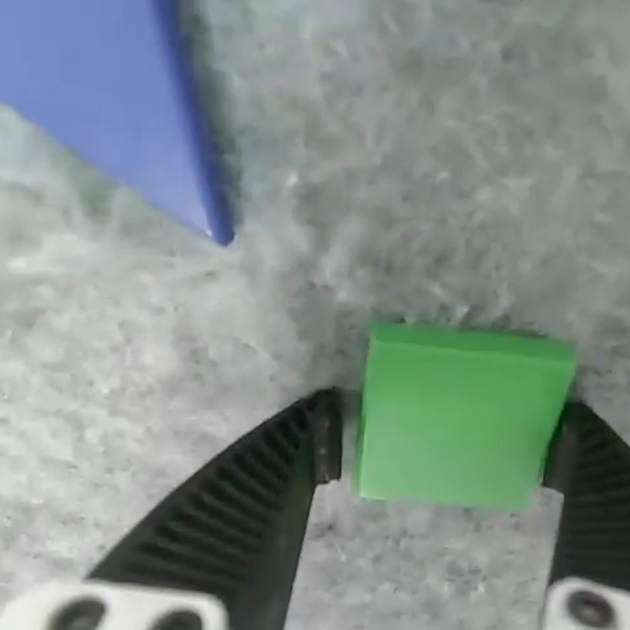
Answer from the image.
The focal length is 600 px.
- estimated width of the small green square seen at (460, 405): 3.4 centimetres.
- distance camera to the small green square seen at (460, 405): 10.6 centimetres.
